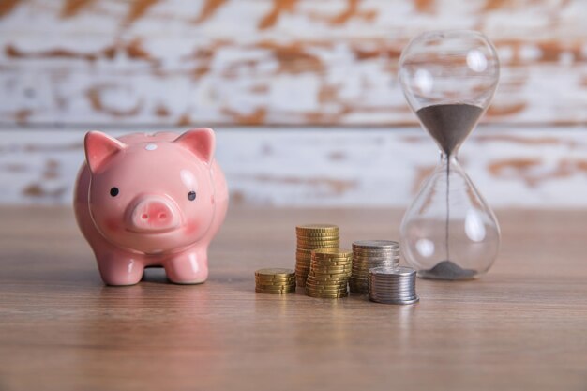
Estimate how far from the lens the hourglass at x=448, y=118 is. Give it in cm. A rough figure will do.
58 centimeters
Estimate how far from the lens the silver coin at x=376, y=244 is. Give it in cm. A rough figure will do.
55 centimeters
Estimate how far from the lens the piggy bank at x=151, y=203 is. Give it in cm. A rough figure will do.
53 centimeters
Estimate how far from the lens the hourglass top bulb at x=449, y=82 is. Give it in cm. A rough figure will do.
58 centimeters
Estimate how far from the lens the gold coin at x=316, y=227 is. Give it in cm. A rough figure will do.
56 centimeters
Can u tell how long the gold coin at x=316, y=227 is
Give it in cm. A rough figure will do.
2 centimeters
